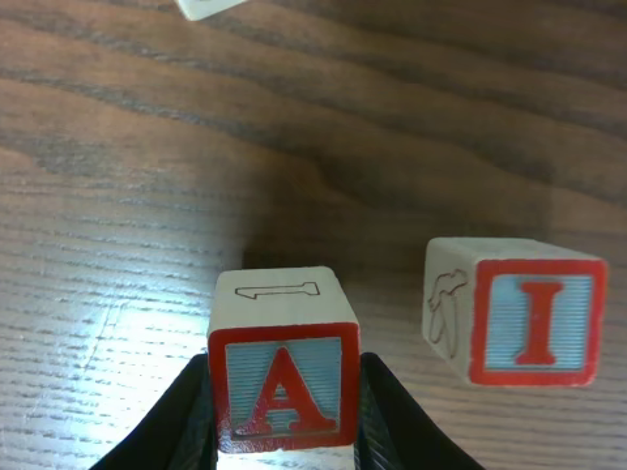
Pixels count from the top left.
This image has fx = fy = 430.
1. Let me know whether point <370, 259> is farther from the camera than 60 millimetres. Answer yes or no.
yes
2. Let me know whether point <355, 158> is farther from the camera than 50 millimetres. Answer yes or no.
yes
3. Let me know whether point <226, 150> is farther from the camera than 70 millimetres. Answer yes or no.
yes
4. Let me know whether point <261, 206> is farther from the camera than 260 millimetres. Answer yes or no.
no
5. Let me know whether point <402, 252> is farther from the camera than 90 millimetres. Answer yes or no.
yes
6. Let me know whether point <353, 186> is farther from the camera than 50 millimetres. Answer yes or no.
yes
